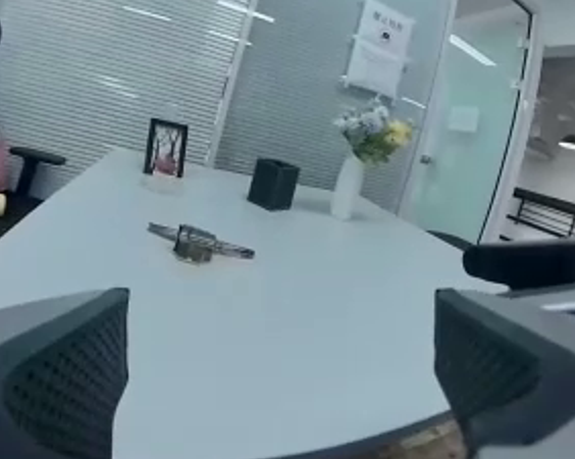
### Is the small dark clip at 200,239 more remote from the camera than pixel 435,86?
A) Yes
B) No
B) No

### What distance separates pixel 290,317 from the camera?
A) 14 centimetres
B) 38 centimetres
C) 9 centimetres
D) 23 centimetres
B) 38 centimetres

### Distance from camera to pixel 500,94 minus distance to pixel 249,349: what is it?
A) 152 centimetres
B) 87 centimetres
A) 152 centimetres

